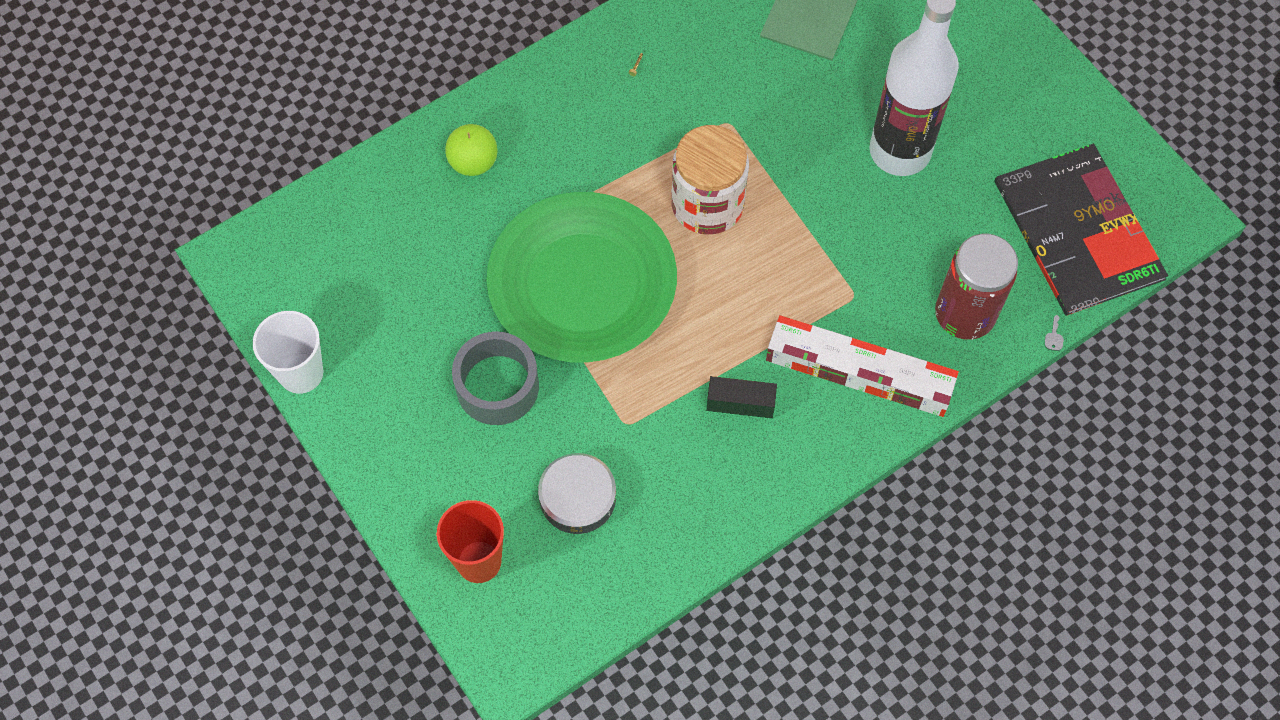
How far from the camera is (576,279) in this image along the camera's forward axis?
1.978m

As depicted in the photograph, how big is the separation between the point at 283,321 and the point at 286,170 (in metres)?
1.218

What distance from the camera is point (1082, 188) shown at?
2019 mm

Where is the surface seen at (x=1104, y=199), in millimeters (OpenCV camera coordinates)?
(554, -192, 2013)

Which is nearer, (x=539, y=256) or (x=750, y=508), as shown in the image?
(x=750, y=508)

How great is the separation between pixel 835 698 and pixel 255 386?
3.604 ft

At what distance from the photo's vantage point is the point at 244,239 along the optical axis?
6.574 ft

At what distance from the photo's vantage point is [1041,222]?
2.001 metres

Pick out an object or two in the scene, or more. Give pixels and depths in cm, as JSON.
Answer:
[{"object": "cup", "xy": [472, 539], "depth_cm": 184.1}]

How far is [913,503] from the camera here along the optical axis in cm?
278.3

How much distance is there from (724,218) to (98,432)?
1358 millimetres

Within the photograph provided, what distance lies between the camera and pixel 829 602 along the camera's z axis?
2716 millimetres

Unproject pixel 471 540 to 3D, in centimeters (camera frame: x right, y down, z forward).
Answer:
(-18.4, 19.7, 184.3)

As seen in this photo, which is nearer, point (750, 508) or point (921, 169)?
point (750, 508)

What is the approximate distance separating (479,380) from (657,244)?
264 millimetres

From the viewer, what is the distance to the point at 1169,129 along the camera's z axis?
3069 millimetres

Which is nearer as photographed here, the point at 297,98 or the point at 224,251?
the point at 224,251

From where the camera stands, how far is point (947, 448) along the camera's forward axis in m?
2.822
